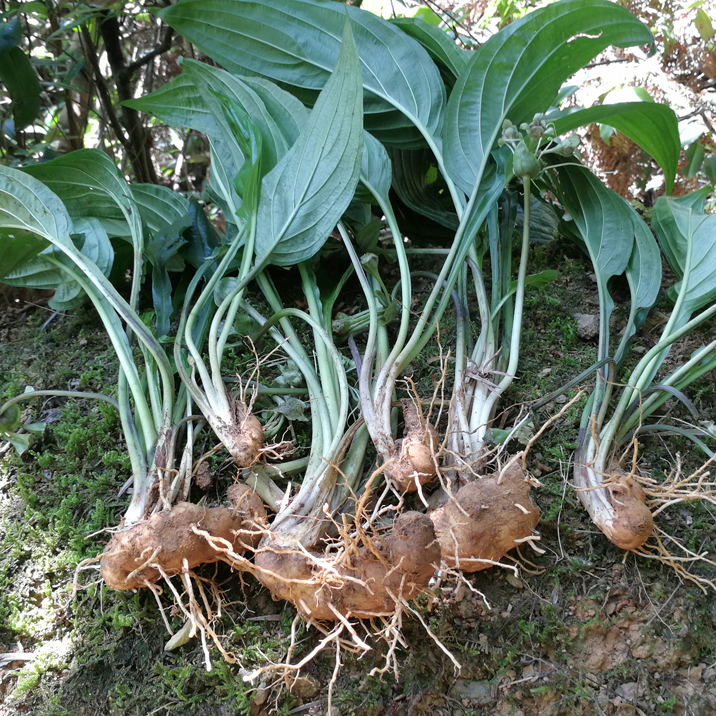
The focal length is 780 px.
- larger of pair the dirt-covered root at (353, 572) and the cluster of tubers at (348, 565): The cluster of tubers
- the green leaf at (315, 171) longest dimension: 6.1 inches
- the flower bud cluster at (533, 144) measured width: 1.9 inches
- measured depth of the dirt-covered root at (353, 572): 15.7 inches
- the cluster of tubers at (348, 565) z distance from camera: 15.4 inches
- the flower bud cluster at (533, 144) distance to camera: 18.3 inches
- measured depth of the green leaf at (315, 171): 18.9 inches
